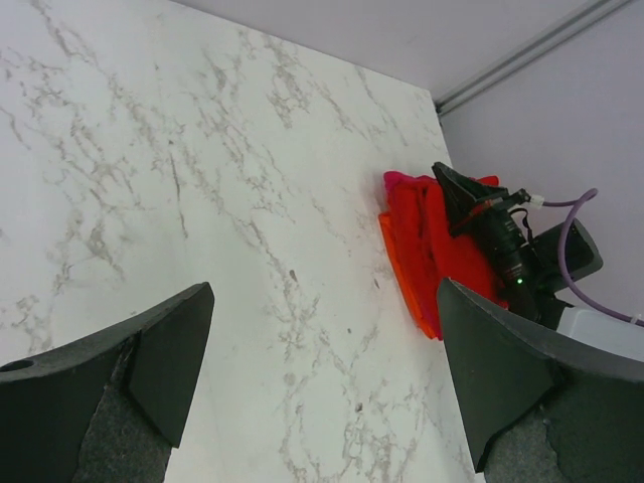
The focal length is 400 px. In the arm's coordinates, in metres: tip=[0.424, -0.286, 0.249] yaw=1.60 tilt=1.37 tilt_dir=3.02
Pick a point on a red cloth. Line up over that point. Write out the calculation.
Red cloth: pixel (430, 256)
Where the gripper would land: (146, 363)
Offset right in the picture ≈ 0.297 m
Offset up in the picture ≈ 0.150 m
Picture right, in the arm's axes = (cos(yaw), sin(yaw)) = (cos(1.60), sin(1.60)) = (-0.029, 1.000)
Picture up, in the arm's axes = (-sin(yaw), cos(yaw)) = (-1.000, -0.029)
Move = offset right × picture right + offset up × picture up = 0.297 × (-0.029, 1.000) + 0.150 × (-1.000, -0.029) = (-0.159, 0.293) m
New position = tip + move = (0.424, -0.286) + (-0.159, 0.293) = (0.265, 0.007) m
Distance to move = √((-0.159)² + 0.293²) = 0.333 m
Lined up already (within 0.02 m)? 0.333 ≥ 0.02, so no
